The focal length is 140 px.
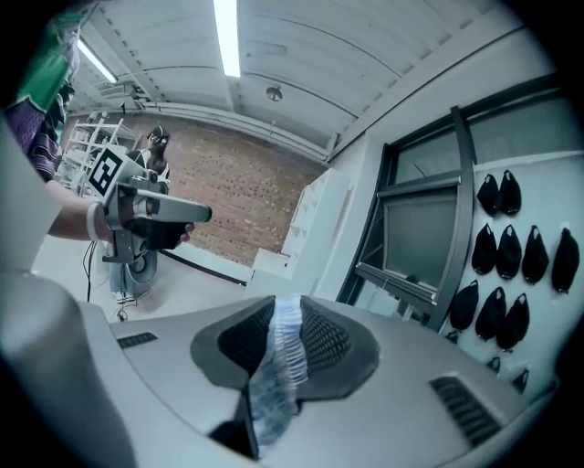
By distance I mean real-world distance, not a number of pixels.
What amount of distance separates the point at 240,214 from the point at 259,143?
1.347 meters

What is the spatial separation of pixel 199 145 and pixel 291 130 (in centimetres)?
173.9

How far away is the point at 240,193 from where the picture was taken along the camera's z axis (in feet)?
7.428

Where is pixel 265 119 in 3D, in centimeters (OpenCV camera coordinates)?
(-41.1, -201.9, 213.3)

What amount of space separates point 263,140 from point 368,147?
179.7 centimetres

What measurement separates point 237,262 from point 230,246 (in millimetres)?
319

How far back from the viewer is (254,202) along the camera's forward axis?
7.598 ft

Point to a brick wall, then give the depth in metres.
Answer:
[245, 206], 2.296 metres

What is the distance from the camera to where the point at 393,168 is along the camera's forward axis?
1.382 meters

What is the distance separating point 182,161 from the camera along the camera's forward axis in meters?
2.022

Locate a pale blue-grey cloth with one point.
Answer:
[276,371]

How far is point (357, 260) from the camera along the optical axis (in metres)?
1.348

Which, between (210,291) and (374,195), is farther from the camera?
(210,291)

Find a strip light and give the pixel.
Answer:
(226, 36)

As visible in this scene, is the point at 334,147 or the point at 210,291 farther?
the point at 334,147

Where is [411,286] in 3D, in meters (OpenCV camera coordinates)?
(0.843, 0.391, 0.718)

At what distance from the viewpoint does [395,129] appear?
1106 millimetres

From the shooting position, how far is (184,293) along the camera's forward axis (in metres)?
1.441

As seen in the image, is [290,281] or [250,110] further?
[250,110]

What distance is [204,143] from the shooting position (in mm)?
2071
